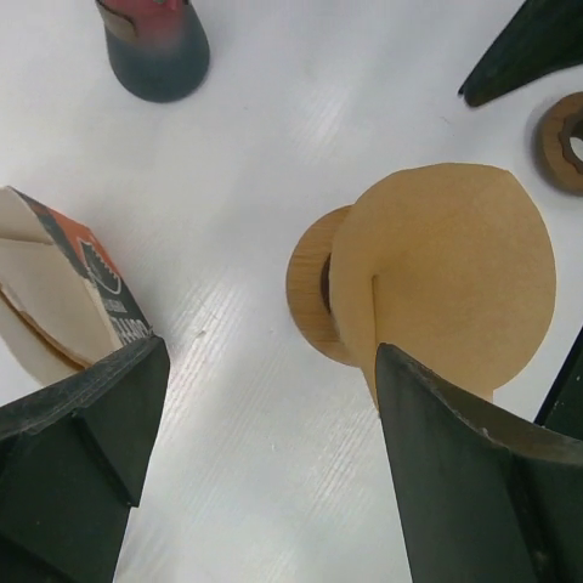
**Question:** By how much, and which way, is the brown coffee filter at (477,282) off to the side of the gripper?
A. 0.094 meters to the right
B. 0.094 meters to the left
**Answer:** A

**Question:** Robot, how far forward along the gripper's axis is the brown coffee filter at (477,282) from your fingertips?
A. 0.064 meters
B. 0.111 meters
**Answer:** A

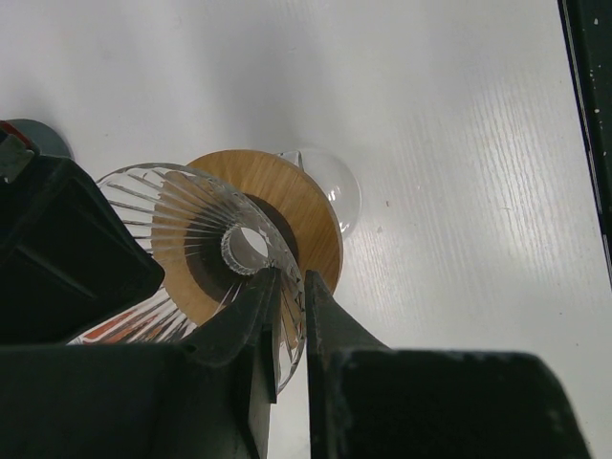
**Question:** By how much, and which way, is the round wooden collar at (277,185) off to the side of the gripper? I need it in meters.
**Answer:** 0.010 meters to the left

**Question:** Robot, how far forward along the gripper's axis is the round wooden collar at (277,185) from your fingertips?
A. 0.082 meters
B. 0.019 meters
C. 0.039 meters
D. 0.171 meters
**Answer:** C

